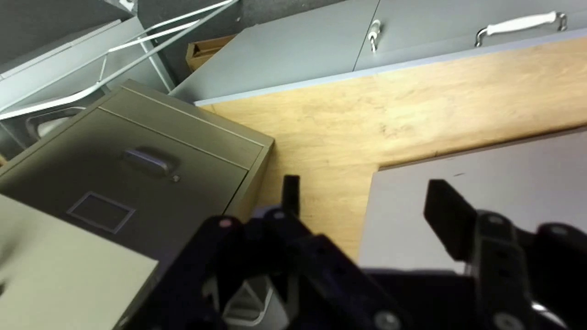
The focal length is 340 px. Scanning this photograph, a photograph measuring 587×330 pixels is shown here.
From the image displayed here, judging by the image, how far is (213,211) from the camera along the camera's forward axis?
471 millimetres

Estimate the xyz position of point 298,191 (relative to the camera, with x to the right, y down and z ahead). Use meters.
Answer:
(0.001, 0.011, 0.144)

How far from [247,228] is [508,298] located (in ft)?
0.26

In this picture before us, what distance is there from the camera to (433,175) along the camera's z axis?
1.748ft

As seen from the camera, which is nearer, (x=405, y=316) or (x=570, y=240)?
(x=405, y=316)

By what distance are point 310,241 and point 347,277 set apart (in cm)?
1.8

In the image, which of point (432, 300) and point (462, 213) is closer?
point (432, 300)

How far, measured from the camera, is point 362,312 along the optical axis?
2.77 inches

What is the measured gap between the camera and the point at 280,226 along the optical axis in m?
0.12

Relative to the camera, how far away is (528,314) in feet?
0.23

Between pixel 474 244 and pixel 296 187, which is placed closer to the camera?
pixel 474 244

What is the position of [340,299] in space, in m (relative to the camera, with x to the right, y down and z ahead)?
(0.010, 0.030, 0.075)

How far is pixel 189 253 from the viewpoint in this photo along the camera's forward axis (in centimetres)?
9.9

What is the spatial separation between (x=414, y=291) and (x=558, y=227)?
64mm

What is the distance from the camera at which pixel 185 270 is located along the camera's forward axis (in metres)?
0.09

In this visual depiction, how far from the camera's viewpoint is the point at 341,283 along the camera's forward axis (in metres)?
0.08
